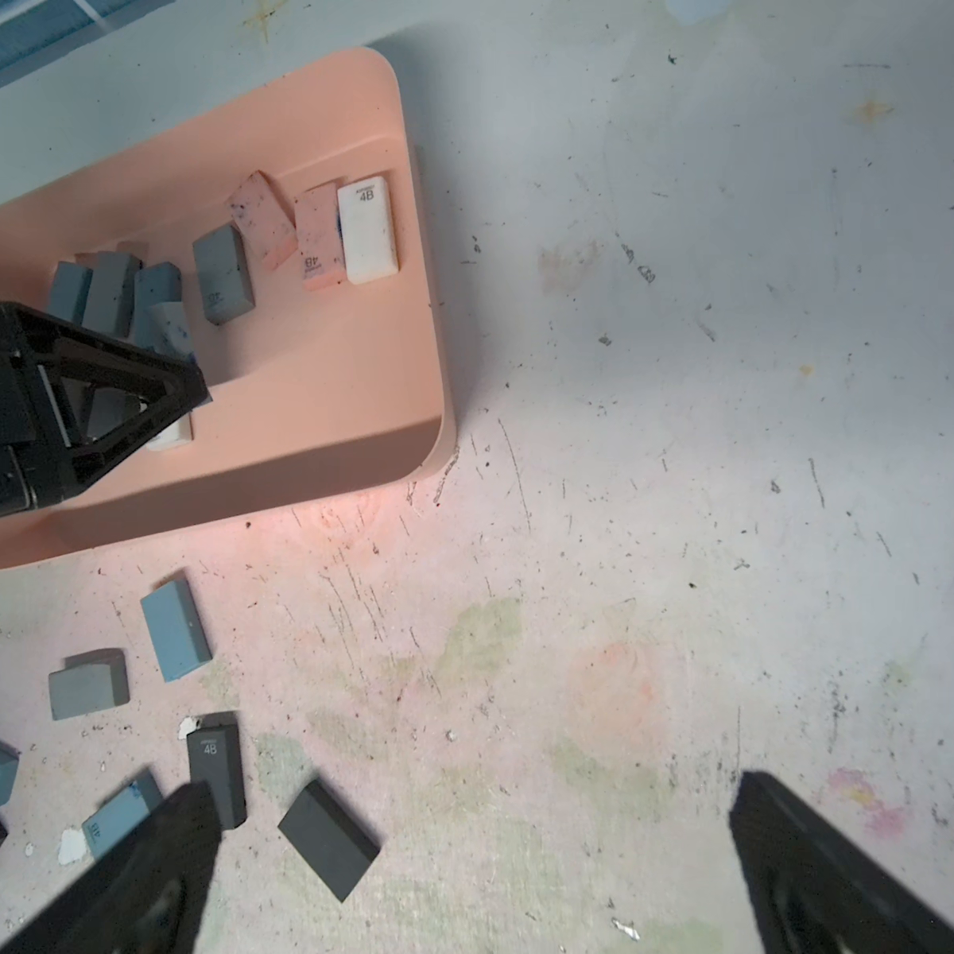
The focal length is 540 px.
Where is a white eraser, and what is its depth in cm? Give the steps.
Pixel: (367, 196)
Edge pixels: (360, 181), (373, 280)
Apparent size = √((373 − 360)² + (280 − 181)²) = 100 px
Actual size ≈ 4.7 cm
Distance = focal length × actual size / apparent size = 540 × 4.7 / 100 = 25.4 cm
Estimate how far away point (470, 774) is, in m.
0.244
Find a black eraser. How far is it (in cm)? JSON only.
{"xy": [213, 740], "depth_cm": 27.1}
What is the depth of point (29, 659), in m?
0.322
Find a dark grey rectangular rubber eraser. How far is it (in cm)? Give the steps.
Pixel: (330, 839)
Edge pixels: (305, 860), (352, 818)
Apparent size = √((352 − 305)² + (860 − 818)²) = 63 px
Actual size ≈ 2.9 cm
Distance = focal length × actual size / apparent size = 540 × 2.9 / 63 = 24.9 cm
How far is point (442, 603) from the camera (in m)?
0.254
